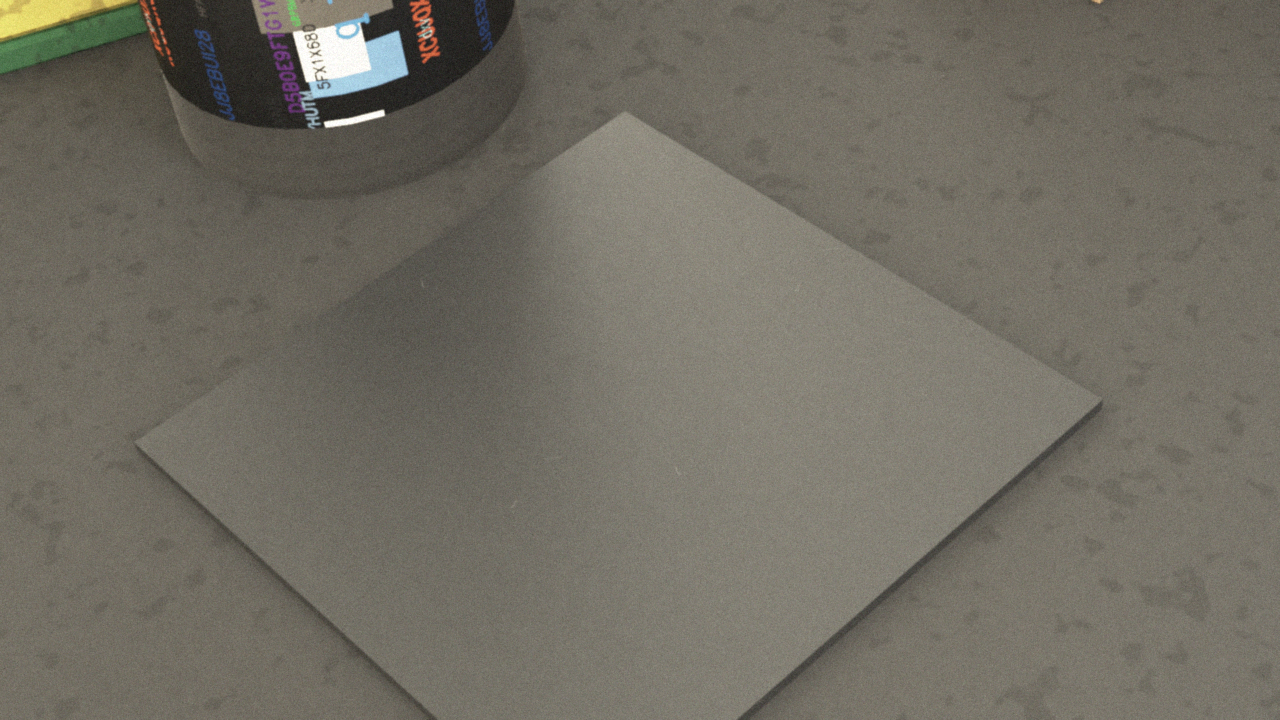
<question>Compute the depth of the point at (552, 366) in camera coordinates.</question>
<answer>About 30.2 centimeters.</answer>
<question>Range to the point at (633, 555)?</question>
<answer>About 27.6 centimeters.</answer>
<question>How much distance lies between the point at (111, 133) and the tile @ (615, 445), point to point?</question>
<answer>About 11.9 centimeters.</answer>
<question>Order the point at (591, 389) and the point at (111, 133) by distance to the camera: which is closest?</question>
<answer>The point at (591, 389).</answer>
